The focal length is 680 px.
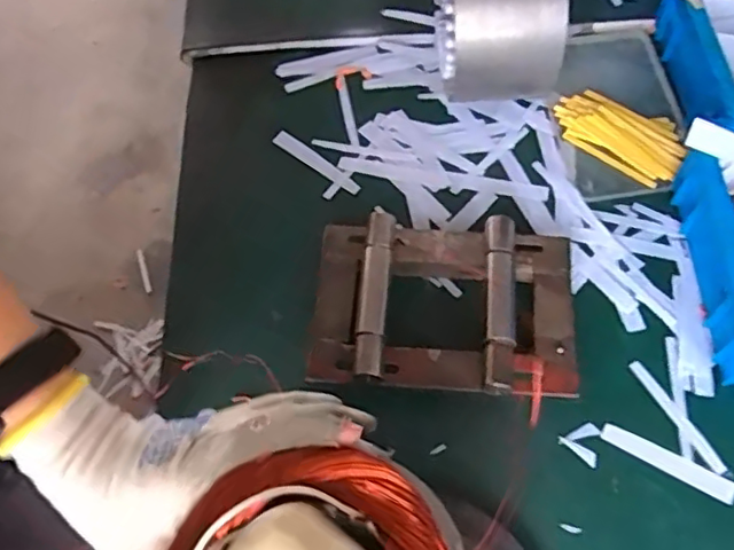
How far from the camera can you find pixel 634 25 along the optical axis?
671mm

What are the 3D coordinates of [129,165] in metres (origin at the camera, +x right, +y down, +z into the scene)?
(-0.563, -0.260, 1.659)

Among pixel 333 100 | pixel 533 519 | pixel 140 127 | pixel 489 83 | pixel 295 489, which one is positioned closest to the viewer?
pixel 295 489

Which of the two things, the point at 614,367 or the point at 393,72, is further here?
the point at 393,72

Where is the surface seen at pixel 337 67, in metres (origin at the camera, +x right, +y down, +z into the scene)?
(-0.028, -0.204, 0.670)

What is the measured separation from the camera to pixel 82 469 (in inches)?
13.58

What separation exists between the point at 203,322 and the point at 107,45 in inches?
62.65

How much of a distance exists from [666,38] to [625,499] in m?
0.433

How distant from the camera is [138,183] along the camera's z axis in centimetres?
162.0

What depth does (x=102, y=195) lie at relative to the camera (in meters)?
1.624

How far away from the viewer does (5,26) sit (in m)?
1.961

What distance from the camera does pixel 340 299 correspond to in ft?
1.746

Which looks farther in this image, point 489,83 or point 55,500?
point 489,83

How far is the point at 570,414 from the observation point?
1.652 feet

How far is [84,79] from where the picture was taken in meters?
1.830

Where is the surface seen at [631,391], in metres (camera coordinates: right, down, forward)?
(0.203, 0.090, 0.511)

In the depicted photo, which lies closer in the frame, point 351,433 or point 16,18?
point 351,433

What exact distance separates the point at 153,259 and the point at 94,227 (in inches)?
6.65

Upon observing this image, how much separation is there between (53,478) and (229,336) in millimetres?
218

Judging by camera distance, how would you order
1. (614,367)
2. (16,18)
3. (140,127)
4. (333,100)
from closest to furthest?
(614,367) → (333,100) → (140,127) → (16,18)

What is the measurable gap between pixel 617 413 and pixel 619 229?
6.41 inches

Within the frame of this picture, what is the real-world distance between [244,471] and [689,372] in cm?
35.9

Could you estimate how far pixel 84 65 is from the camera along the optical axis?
1866 millimetres
